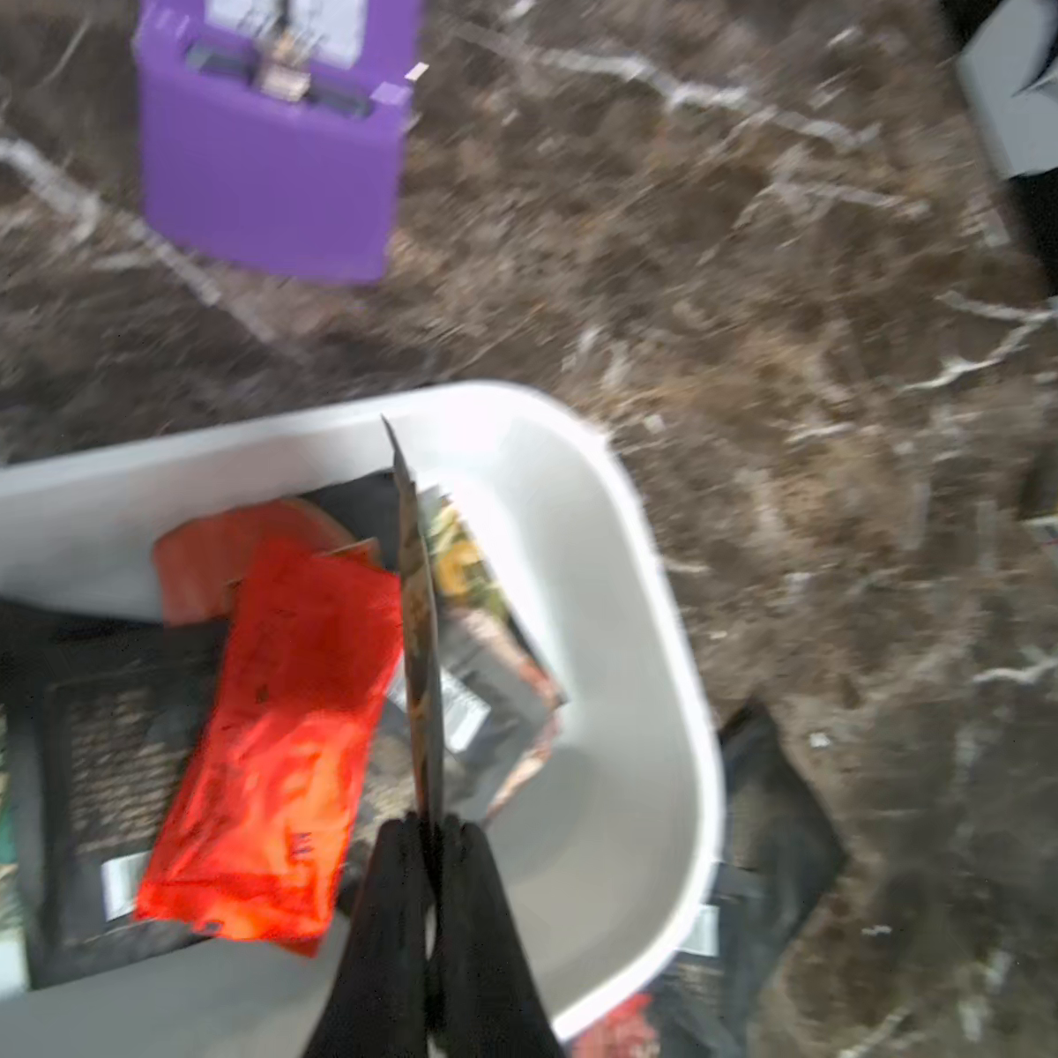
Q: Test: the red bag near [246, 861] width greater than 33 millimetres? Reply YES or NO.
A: YES
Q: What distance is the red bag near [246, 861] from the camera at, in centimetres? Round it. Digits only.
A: 17
